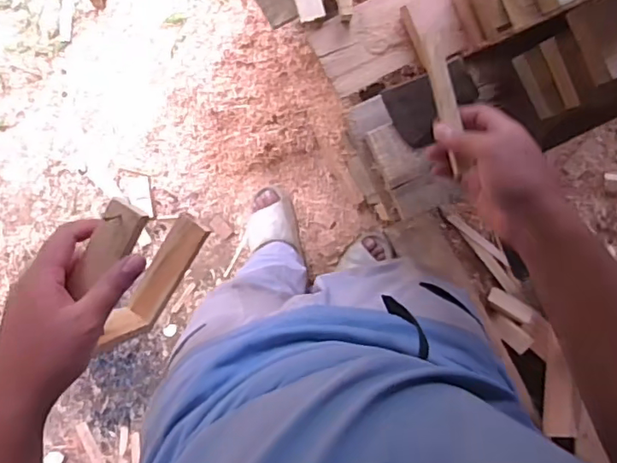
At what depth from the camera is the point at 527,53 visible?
24.30 inches

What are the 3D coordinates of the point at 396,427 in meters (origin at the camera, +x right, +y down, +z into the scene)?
(0.054, 0.120, 0.341)

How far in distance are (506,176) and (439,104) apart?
0.113 meters

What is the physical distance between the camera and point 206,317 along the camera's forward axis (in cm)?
71.5

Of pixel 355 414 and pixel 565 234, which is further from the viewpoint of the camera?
pixel 565 234

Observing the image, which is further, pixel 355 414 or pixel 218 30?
pixel 218 30

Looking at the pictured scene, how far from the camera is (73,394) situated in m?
1.397

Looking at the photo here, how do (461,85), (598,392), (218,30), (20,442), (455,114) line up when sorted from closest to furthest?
(20,442)
(598,392)
(455,114)
(461,85)
(218,30)

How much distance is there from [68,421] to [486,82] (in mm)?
1266

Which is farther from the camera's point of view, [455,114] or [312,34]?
[312,34]

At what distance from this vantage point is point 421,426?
1.123 ft

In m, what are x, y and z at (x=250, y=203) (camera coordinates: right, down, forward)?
(-0.152, -0.074, 1.461)

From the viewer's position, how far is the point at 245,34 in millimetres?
1220

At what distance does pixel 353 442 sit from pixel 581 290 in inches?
9.58

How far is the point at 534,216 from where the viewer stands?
1.475 feet

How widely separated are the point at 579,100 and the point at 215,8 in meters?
1.050

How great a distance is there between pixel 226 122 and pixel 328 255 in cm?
41.7

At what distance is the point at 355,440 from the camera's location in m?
0.330

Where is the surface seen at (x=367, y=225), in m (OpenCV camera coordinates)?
(0.146, -0.016, 1.360)

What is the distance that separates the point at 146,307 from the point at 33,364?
0.192 meters

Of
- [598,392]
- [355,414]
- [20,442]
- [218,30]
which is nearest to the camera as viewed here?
[355,414]

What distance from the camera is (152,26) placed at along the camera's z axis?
4.958ft

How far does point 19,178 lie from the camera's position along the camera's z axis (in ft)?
4.873
